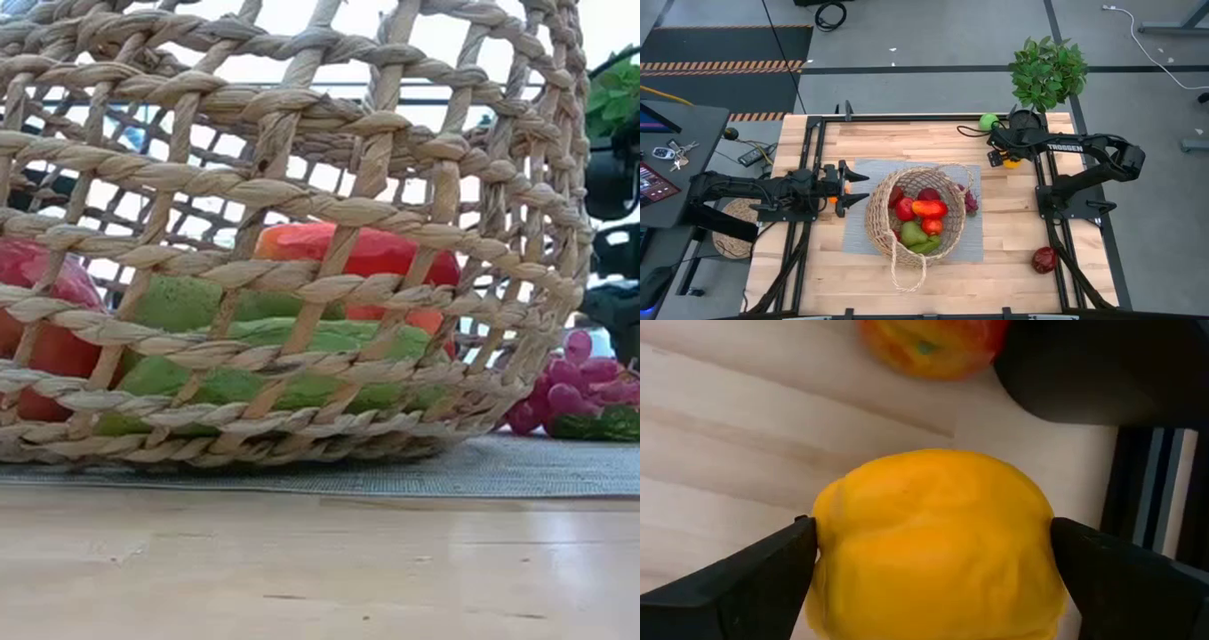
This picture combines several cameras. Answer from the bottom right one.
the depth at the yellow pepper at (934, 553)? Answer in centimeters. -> Roughly 9.0 cm
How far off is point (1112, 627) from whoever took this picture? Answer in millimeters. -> Roughly 83 mm
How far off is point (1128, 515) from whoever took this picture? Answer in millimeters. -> Roughly 172 mm
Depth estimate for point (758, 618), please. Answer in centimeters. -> Roughly 7.0 cm
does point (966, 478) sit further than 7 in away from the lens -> No
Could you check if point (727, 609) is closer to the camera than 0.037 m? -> No
